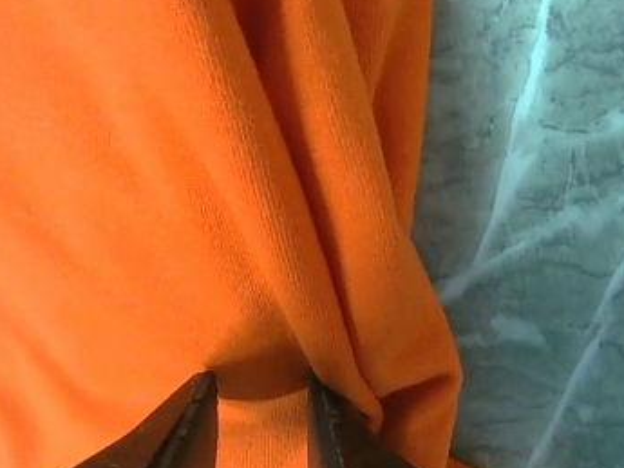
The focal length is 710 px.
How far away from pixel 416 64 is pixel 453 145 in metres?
0.014

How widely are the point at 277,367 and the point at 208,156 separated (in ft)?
0.147

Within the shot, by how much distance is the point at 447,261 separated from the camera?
0.123 m

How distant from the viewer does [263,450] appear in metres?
0.151

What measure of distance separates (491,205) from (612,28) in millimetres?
31

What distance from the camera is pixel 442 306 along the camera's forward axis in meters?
0.128

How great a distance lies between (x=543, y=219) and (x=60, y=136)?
0.288ft

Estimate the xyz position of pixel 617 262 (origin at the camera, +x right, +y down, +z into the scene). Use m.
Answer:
(0.045, 0.004, 0.106)

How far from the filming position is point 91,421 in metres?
0.177

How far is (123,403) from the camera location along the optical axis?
166 mm

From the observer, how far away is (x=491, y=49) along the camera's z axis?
0.336 feet

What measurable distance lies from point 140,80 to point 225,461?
0.288ft

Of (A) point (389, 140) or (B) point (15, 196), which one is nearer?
(A) point (389, 140)

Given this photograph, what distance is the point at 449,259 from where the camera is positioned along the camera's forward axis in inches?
4.82

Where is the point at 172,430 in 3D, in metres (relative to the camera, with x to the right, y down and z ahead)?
(-0.021, 0.030, 0.106)

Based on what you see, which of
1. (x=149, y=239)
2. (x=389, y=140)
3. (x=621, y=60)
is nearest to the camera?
(x=621, y=60)

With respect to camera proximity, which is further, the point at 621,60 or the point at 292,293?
the point at 292,293

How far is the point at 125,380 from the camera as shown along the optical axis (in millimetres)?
161

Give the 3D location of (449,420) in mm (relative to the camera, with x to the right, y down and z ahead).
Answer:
(25, 34, 129)

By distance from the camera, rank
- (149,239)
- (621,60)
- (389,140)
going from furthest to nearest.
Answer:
(149,239) → (389,140) → (621,60)

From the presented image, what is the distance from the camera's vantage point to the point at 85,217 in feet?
0.464

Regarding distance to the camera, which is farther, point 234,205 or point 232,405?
point 232,405
